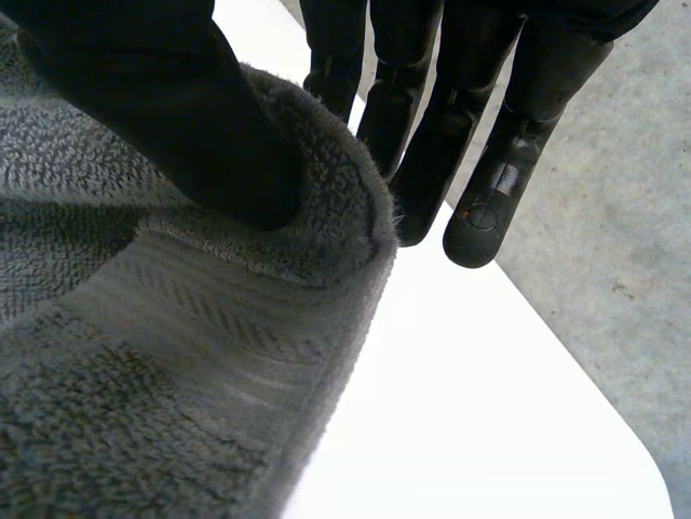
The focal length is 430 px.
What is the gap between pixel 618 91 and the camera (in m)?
0.509

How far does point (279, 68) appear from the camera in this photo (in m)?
0.548

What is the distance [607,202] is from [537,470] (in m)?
0.356

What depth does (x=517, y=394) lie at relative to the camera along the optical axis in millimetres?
417

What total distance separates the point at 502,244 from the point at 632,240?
158 mm

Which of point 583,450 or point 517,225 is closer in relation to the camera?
point 583,450

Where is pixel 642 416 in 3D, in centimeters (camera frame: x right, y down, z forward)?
(41.6, 22.2, 58.1)

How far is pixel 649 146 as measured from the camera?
1.660 feet

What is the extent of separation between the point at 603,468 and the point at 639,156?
364mm

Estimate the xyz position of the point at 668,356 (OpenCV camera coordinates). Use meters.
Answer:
(0.426, 0.130, 0.548)

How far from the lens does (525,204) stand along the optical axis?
59.1cm

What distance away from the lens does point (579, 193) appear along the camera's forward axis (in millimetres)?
554

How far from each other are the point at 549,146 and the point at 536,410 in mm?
338

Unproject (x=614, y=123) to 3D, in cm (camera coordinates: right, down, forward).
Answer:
(33.6, -16.2, 51.7)

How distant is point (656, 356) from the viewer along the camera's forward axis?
0.555 meters

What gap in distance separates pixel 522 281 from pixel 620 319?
0.132m

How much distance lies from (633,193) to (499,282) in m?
0.195

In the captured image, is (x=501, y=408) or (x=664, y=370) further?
(x=664, y=370)

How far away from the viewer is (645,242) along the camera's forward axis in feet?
1.743

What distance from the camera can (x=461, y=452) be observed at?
306 millimetres
